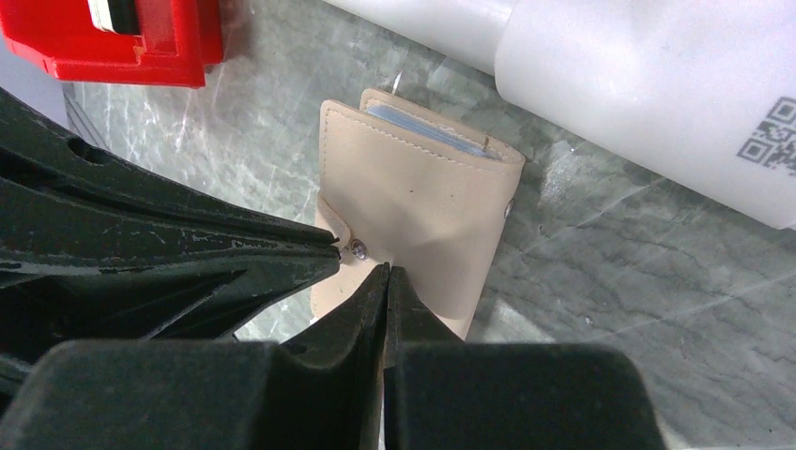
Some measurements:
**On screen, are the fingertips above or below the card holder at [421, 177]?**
The fingertips appear below the card holder at [421, 177] in the camera image.

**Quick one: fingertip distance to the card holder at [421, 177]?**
The fingertips are 0.039 m from the card holder at [421, 177].

